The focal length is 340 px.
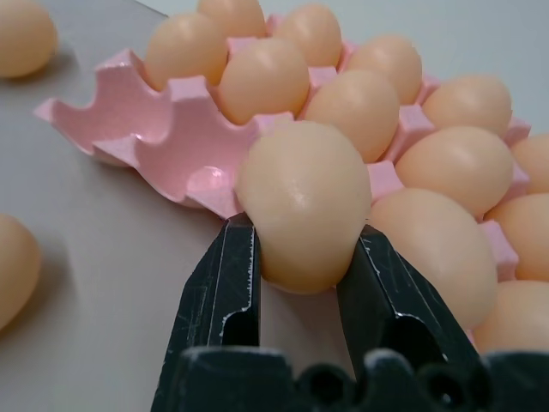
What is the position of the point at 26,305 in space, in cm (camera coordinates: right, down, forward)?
(-8.7, 3.5, 11.9)

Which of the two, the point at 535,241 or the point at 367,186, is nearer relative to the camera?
the point at 367,186

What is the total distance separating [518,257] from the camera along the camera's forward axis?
0.396 ft

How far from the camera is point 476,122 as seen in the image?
152mm

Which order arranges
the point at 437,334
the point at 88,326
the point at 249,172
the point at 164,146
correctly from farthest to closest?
the point at 164,146
the point at 88,326
the point at 249,172
the point at 437,334

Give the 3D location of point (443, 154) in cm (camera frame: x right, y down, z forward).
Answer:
(6.9, -2.0, 13.4)

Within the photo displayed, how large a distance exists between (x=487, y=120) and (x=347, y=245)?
0.120 meters

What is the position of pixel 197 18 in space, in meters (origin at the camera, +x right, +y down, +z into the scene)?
(-0.035, -0.092, 0.165)

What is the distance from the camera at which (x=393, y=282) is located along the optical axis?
2.70 inches

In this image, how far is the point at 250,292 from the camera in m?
0.064

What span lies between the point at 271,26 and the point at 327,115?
3.64 inches

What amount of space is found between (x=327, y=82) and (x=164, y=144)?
0.260 feet

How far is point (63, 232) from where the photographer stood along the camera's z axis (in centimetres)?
13.7

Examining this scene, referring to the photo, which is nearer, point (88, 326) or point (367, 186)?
point (367, 186)

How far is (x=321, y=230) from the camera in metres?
0.078

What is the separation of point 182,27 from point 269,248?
5.16 inches

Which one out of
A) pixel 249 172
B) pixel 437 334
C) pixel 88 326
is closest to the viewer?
pixel 437 334

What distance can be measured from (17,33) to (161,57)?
7.9 cm

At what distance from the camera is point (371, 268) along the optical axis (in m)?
0.072

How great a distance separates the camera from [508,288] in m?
0.113

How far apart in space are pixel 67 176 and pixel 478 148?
0.177m

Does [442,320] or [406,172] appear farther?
[406,172]

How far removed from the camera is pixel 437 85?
0.173 metres
